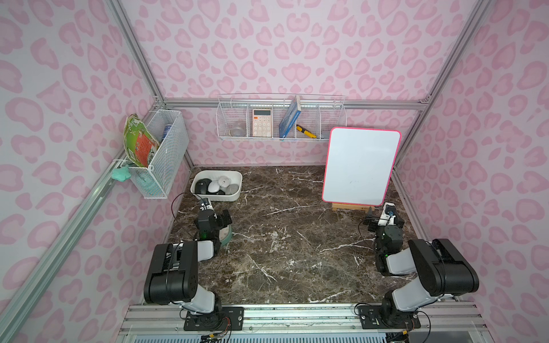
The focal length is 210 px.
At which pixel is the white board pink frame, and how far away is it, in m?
(358, 165), 0.929 m
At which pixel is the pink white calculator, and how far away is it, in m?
(262, 125), 0.968 m
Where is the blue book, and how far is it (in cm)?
(287, 123), 92.1 cm
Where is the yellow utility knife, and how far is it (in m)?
(307, 133), 0.995 m
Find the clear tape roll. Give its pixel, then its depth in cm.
(236, 131), 99.2 cm
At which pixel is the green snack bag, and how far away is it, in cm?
(139, 144), 75.1 cm
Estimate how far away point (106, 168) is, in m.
0.681
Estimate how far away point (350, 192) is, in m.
0.967
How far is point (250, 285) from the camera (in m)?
0.825
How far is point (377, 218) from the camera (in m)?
0.822
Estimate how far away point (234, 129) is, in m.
0.960
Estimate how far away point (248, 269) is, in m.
0.865
